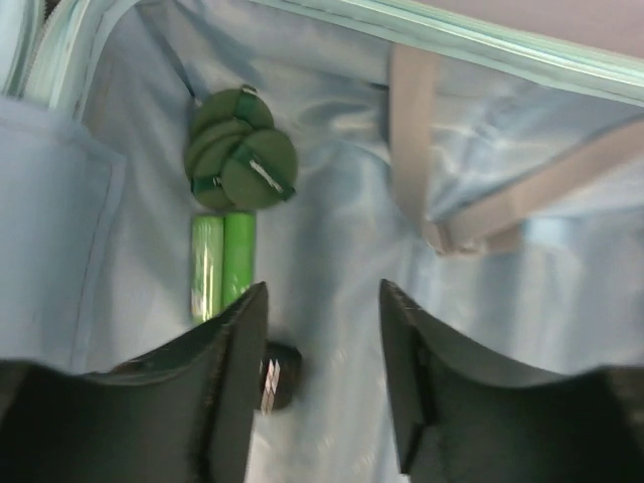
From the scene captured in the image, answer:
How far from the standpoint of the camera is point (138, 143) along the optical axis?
0.643ft

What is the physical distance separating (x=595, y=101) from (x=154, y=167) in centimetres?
23.2

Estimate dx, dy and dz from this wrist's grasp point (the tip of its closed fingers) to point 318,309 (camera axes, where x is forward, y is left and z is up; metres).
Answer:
(0.095, 0.004, -0.022)

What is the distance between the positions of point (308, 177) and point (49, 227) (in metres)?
0.14

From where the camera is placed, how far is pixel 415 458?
84 millimetres

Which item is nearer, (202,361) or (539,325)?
(202,361)

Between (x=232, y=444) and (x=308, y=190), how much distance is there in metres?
0.18

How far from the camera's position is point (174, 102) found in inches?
8.49

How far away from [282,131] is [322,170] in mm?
36

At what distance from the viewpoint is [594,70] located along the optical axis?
0.18 meters

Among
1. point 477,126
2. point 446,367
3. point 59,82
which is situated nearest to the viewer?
point 446,367

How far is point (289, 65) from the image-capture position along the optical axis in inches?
8.16

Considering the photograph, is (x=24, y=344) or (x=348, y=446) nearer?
(x=24, y=344)

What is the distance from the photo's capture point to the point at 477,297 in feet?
0.91

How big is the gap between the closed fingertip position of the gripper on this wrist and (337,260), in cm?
9.6

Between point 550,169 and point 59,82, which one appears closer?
point 59,82

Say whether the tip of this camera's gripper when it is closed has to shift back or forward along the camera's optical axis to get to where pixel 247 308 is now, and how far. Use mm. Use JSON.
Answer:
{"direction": "back", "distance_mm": 36}

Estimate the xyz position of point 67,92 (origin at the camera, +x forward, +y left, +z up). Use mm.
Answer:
(143, 95, 55)

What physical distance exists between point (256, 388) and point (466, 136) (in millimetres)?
196

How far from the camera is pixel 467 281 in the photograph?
27.7 centimetres

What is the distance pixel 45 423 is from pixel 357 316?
22.2cm

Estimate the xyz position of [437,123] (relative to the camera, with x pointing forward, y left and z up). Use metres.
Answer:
(0.233, -0.065, 0.071)

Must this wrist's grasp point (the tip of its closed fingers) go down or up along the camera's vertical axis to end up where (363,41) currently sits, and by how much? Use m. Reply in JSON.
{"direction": "up", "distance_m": 0.111}

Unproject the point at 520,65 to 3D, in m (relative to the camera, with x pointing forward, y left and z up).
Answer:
(0.180, -0.089, 0.081)

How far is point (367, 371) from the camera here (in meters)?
0.26

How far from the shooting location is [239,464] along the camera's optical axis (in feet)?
0.32

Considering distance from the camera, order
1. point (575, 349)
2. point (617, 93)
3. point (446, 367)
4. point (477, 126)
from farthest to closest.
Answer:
point (575, 349), point (477, 126), point (617, 93), point (446, 367)
